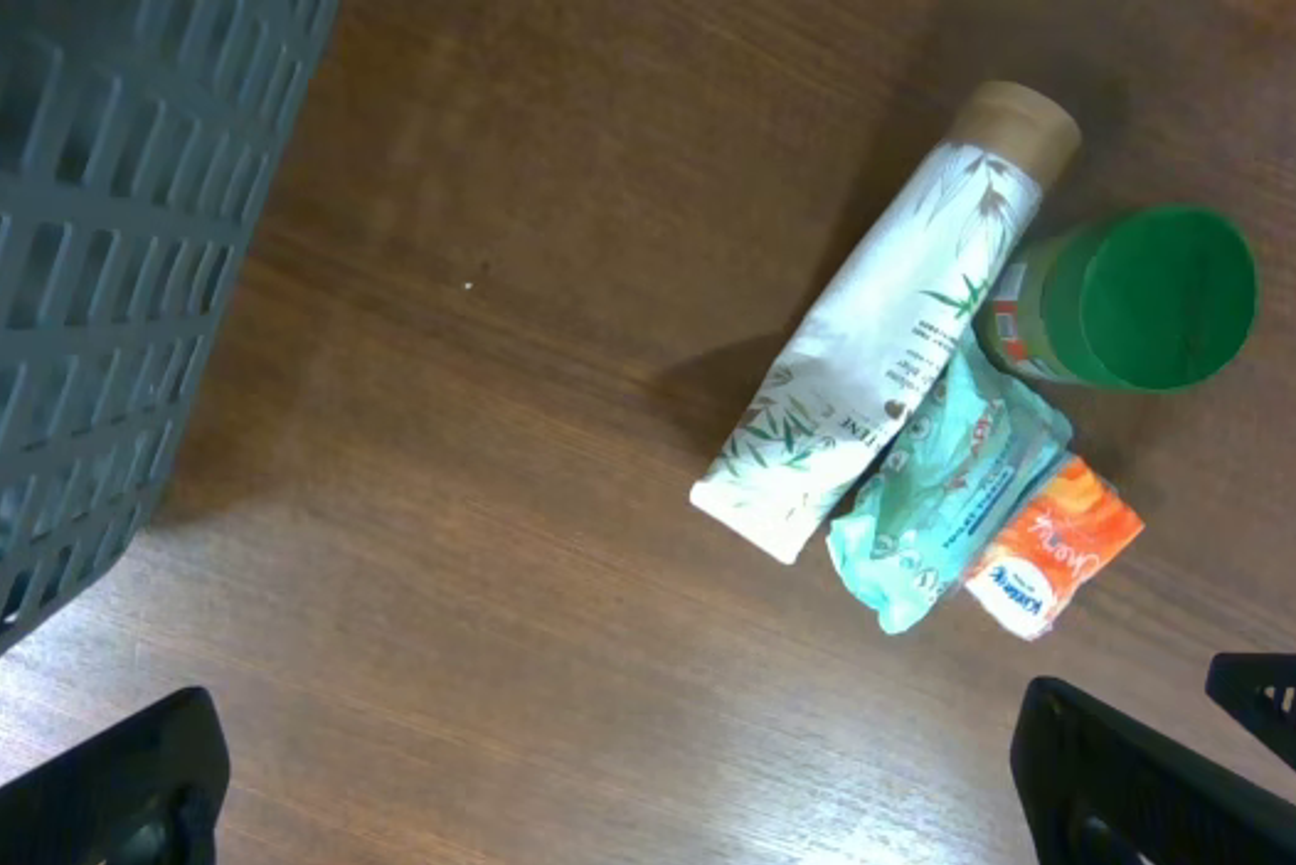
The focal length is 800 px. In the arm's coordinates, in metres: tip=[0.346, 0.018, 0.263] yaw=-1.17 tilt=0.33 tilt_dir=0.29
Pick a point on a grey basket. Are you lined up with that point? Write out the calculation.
Grey basket: at (62, 126)
Where the gripper would land: (601, 444)
Error right in the picture ≈ -0.121 m
Error up in the picture ≈ 0.092 m
Picture right, in the arm's axes = (cos(yaw), sin(yaw)) = (cos(-1.17), sin(-1.17)) = (0.390, -0.921)
Picture up, in the arm's axes = (-sin(yaw), cos(yaw)) = (0.921, 0.390)
Move = error right × picture right + error up × picture up = -0.121 × (0.390, -0.921) + 0.092 × (0.921, 0.390) = (0.038, 0.147) m
Target = tip + move = (0.346, 0.018) + (0.038, 0.147) = (0.384, 0.165) m
Length of the move = √(0.038² + 0.147²) = 0.152 m
Lined up (within 0.02 m)? 0.152 ≥ 0.02, so no
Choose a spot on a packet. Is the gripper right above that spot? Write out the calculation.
Packet: at (1075, 526)
Where the gripper would land: (601, 444)
Error right in the picture ≈ 0.209 m
Error up in the picture ≈ -0.033 m
Picture right, in the arm's axes = (cos(yaw), sin(yaw)) = (cos(-1.17), sin(-1.17)) = (0.390, -0.921)
Picture up, in the arm's axes = (-sin(yaw), cos(yaw)) = (0.921, 0.390)
Move = error right × picture right + error up × picture up = 0.209 × (0.390, -0.921) + (-0.033) × (0.921, 0.390) = (0.051, -0.205) m
Target = tip + move = (0.346, 0.018) + (0.051, -0.205) = (0.397, -0.187) m
Length of the move = √(0.051² + (-0.205)²) = 0.211 m
Lined up (within 0.02 m)? 0.211 ≥ 0.02, so no
